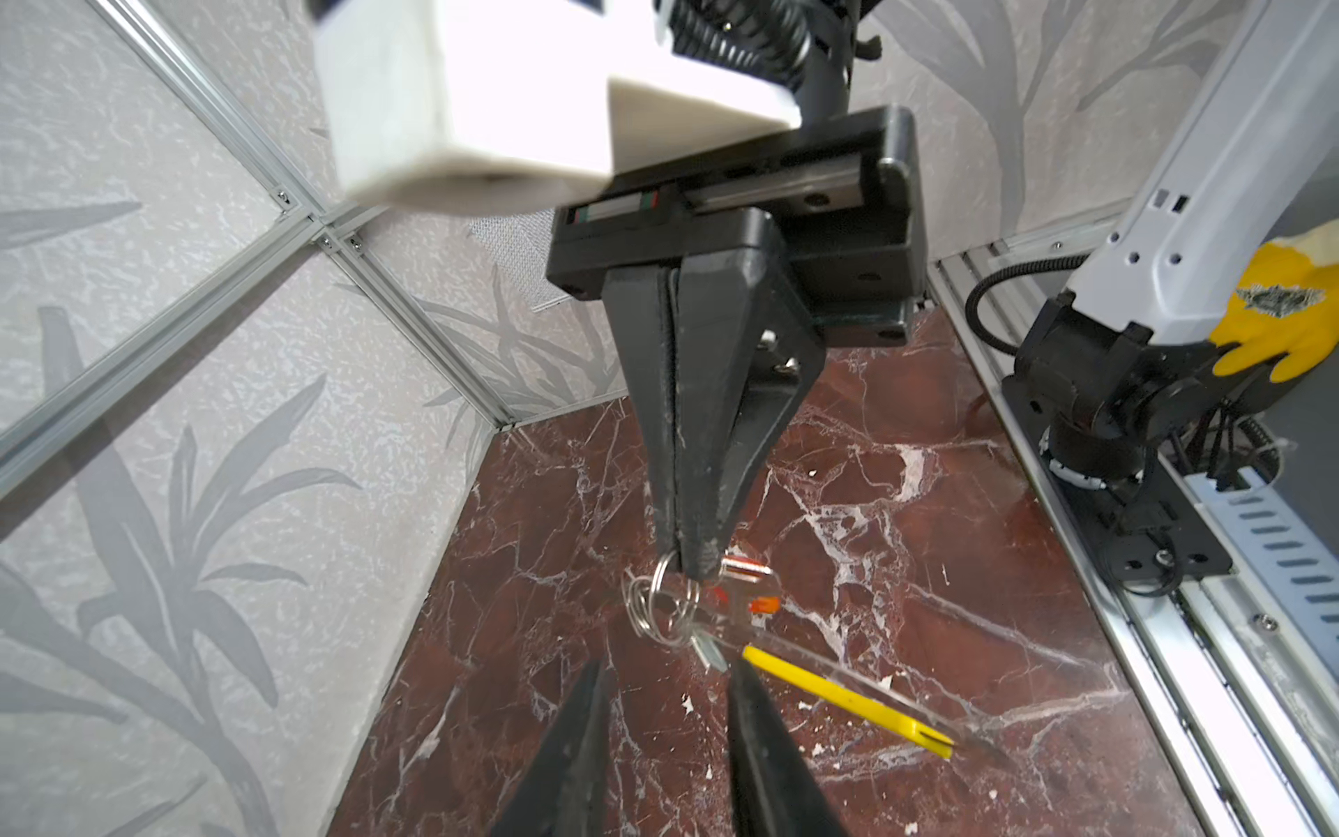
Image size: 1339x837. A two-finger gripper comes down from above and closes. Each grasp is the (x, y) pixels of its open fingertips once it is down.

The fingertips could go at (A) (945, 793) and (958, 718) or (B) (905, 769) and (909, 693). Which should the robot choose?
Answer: B

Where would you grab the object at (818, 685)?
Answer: [[864, 743], [869, 687]]

